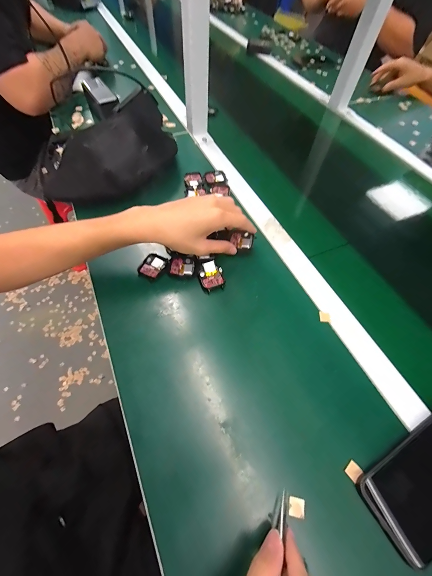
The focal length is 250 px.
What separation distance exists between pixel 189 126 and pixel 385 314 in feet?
2.53

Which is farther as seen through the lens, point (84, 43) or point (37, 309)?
point (37, 309)

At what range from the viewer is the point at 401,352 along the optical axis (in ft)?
2.29

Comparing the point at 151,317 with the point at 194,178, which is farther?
the point at 194,178

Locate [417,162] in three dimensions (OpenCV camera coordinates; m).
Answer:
(0.492, -0.306, 0.608)

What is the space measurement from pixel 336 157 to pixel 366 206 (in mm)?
311

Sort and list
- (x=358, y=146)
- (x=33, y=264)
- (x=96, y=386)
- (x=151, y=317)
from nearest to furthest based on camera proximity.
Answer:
(x=33, y=264), (x=151, y=317), (x=96, y=386), (x=358, y=146)

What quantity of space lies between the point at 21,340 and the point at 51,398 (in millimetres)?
307

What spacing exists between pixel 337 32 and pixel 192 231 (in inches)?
53.86

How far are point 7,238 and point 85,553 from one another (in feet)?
1.48

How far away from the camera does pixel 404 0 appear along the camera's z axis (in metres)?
0.90

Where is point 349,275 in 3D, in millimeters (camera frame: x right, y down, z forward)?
(482, -45, 902)

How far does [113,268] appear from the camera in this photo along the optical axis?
0.41 m

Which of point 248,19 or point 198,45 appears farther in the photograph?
point 248,19

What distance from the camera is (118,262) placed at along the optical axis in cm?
40.9

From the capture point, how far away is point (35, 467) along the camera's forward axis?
37.8 cm

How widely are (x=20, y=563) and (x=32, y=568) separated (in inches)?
0.64

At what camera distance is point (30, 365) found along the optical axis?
3.315 ft

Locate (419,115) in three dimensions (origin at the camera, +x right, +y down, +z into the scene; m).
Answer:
(0.607, -0.513, 0.744)

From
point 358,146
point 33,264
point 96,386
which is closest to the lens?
point 33,264

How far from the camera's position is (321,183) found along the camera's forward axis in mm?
1428

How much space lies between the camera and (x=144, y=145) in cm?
49.9

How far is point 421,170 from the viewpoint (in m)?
0.60
